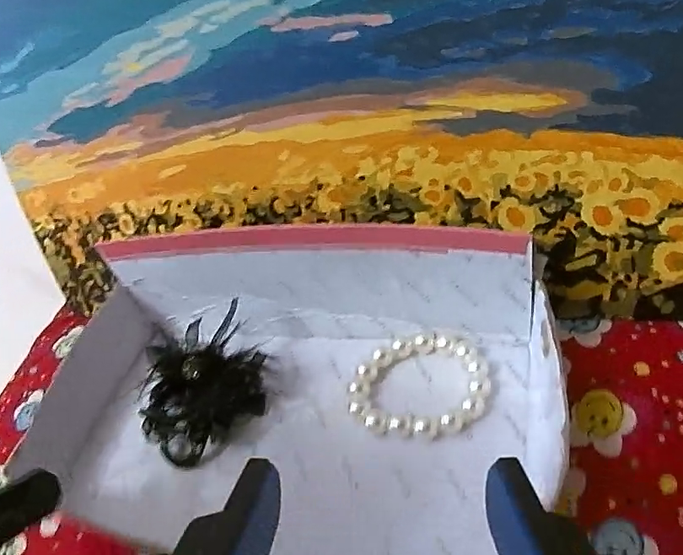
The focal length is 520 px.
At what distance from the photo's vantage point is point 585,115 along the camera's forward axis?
22.9 cm

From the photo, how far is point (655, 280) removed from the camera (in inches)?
10.35

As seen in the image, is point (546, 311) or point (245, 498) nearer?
point (245, 498)

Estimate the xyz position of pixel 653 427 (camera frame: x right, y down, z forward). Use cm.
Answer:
(15.9, 7.3, 22.1)

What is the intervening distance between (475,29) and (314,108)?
3.72 inches

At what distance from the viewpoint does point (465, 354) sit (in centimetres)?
27.9

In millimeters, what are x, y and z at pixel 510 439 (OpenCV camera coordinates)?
(84, 79, 237)

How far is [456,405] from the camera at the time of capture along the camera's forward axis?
0.26 m

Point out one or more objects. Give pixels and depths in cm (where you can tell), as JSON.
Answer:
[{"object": "black feathered hair clip", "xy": [202, 385], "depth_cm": 27.2}, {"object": "pearl bracelet", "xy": [422, 385]}, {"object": "sunflower painting", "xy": [363, 90], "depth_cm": 25.7}]

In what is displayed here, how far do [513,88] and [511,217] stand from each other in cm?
7.3

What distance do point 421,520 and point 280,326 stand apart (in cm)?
15.9

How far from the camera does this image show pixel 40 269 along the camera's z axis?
0.50m

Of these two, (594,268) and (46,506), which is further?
(594,268)

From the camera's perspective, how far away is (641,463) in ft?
0.68

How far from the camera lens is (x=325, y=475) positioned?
0.814 ft

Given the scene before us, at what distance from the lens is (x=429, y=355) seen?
0.29 meters

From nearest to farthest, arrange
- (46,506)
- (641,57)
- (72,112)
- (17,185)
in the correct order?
(46,506) → (641,57) → (72,112) → (17,185)

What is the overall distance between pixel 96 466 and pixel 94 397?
0.160 feet
